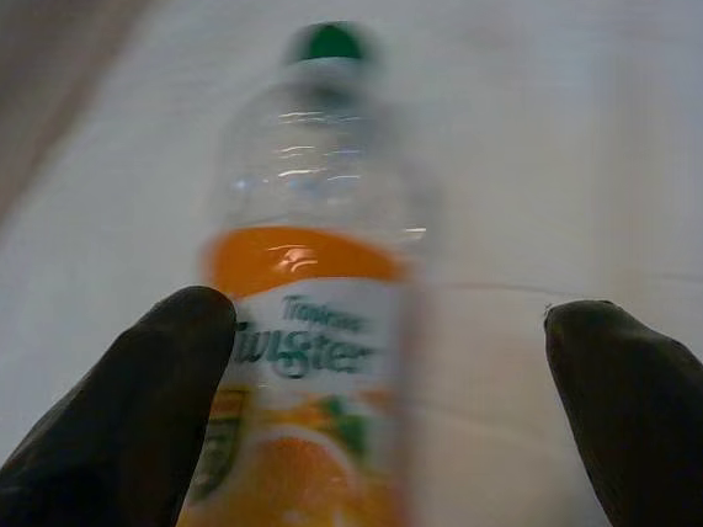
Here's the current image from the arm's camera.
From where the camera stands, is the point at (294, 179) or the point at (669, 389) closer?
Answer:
point at (669, 389)
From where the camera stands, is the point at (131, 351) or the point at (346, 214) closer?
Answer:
point at (131, 351)
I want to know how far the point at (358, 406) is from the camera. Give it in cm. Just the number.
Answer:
9.9
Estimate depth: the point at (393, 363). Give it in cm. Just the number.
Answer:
10.6
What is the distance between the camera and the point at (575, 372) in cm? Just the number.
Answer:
8.8
